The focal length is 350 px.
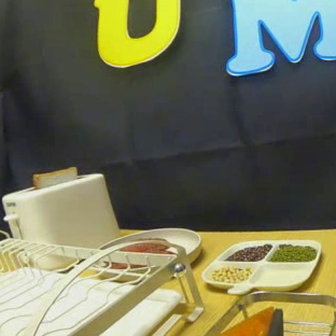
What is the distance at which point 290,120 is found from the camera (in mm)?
691

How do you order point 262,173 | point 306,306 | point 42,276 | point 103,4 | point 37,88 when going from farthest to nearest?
point 37,88
point 103,4
point 262,173
point 42,276
point 306,306

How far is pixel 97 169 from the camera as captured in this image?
37.26 inches

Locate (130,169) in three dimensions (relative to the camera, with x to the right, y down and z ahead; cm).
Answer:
(-9.6, 0.4, 89.6)

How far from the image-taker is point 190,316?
37.7 cm

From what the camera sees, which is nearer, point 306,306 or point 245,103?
point 306,306

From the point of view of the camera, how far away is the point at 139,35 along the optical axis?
0.853m

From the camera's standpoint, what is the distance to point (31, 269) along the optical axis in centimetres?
57.3

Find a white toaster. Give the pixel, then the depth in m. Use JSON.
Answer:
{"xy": [61, 210], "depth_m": 0.631}

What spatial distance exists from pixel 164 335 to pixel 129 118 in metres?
0.649

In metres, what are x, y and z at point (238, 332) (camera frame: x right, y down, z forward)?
(0.021, 0.071, 0.120)

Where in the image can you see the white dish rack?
(49, 304)

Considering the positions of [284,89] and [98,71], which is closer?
[284,89]

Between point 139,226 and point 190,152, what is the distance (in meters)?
0.265

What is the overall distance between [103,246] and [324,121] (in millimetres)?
538

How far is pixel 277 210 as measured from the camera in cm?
72.6

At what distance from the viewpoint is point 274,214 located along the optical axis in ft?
2.397

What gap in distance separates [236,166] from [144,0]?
1.819 ft

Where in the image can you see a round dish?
(156, 245)

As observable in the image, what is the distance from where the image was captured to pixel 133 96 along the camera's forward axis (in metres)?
0.871
